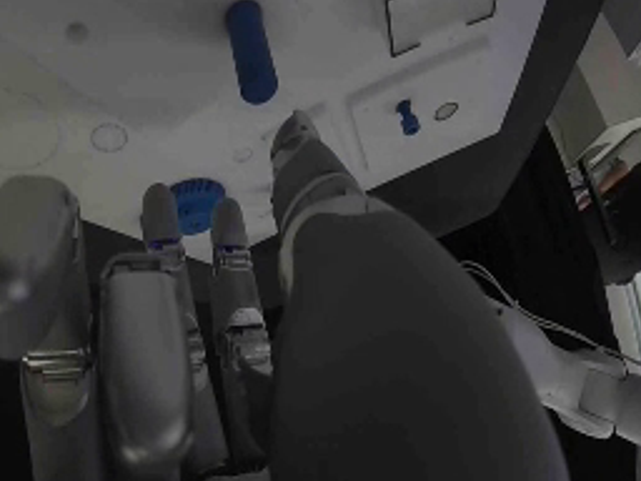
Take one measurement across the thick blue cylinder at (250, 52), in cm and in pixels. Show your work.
Physical size ≈ 4.2 cm
Edges: (239, 1), (262, 103)
Apparent size = sqrt((262 - 239)^2 + (103 - 1)^2) = 105 px
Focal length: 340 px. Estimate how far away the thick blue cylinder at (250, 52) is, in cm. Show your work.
Depth = focal length * physical size / apparent size = 340 * 4.2 / 105 = 13.6 cm
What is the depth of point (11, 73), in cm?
12.2
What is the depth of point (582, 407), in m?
0.41
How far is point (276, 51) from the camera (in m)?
0.17
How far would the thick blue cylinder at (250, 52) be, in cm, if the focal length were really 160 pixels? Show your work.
Depth = focal length * physical size / apparent size = 160 * 4.2 / 105 = 6.4 cm
